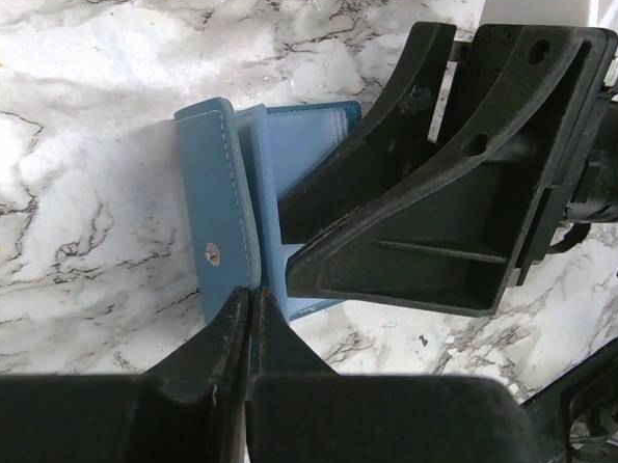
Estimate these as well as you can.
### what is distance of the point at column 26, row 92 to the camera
around 15.6 centimeters

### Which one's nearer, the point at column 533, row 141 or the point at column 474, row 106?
the point at column 533, row 141

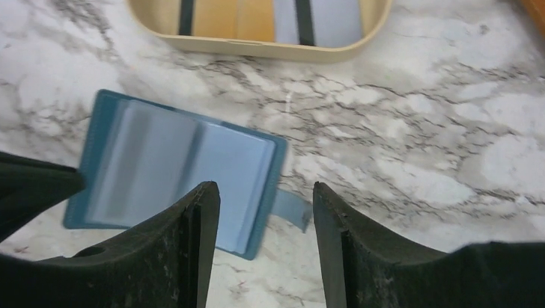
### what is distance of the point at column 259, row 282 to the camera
around 27.4 centimeters

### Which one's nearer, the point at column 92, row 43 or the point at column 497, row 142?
the point at column 497, row 142

